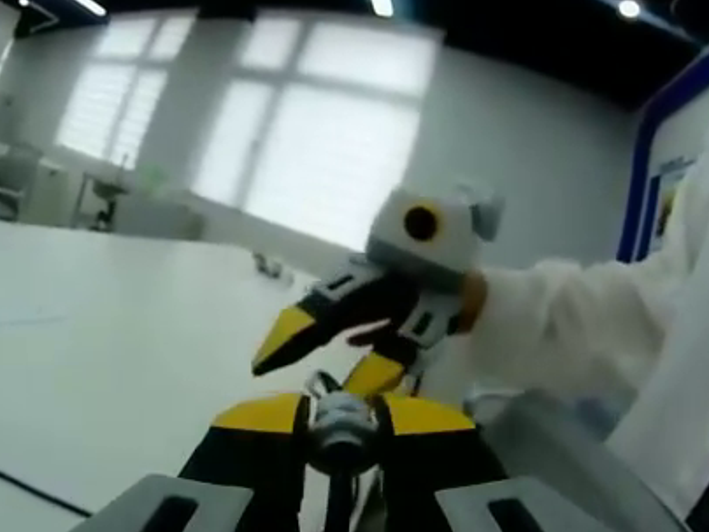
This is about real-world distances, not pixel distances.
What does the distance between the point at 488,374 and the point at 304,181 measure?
2325mm

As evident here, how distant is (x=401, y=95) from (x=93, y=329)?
237.5 cm

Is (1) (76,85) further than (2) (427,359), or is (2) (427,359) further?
(1) (76,85)

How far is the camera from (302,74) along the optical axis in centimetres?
246.7

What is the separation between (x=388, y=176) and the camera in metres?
2.407

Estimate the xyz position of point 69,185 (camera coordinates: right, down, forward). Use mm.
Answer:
(-2511, -644, 2508)

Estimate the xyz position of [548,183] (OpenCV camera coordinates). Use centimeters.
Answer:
(130.3, -52.0, 219.8)

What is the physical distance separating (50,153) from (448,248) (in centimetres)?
447.3

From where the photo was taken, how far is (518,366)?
1.054ft

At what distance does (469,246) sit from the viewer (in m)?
0.241

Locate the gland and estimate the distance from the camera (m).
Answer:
[339, 415], 0.099 m

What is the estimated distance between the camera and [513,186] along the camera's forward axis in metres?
2.250

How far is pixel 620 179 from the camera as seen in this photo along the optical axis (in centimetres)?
208.4

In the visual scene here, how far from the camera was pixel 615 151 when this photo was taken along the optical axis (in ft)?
6.828

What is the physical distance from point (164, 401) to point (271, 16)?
3041 millimetres

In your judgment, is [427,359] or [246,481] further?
[427,359]

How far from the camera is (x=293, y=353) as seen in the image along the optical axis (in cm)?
20.3

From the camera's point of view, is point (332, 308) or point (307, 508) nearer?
point (332, 308)
